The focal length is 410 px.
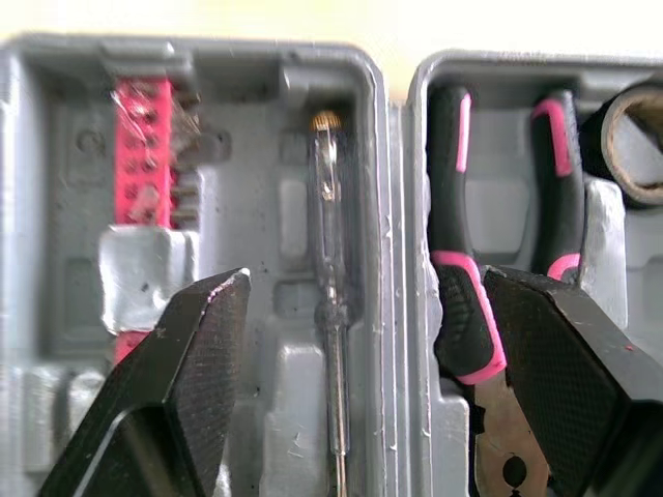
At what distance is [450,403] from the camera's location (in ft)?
0.427

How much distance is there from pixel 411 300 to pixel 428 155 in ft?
0.161

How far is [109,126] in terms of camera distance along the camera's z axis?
0.444ft

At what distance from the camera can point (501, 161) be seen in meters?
0.144

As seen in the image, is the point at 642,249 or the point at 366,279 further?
the point at 642,249

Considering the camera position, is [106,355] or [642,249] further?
[642,249]

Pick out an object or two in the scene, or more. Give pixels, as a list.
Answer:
- clear tester screwdriver (329,238)

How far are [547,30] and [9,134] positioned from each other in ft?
0.624

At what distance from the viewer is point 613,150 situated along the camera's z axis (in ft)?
0.483

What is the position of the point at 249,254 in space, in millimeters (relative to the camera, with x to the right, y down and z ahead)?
(-28, 1, 136)

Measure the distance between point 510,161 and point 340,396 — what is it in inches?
3.97

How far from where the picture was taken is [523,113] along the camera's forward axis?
0.480ft

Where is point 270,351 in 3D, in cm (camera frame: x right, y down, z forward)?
(-2.1, 3.3, 13.3)

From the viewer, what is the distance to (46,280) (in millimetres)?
128

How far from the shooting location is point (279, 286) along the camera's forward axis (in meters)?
0.135

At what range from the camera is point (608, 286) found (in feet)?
0.458

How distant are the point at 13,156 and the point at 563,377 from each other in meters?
0.152
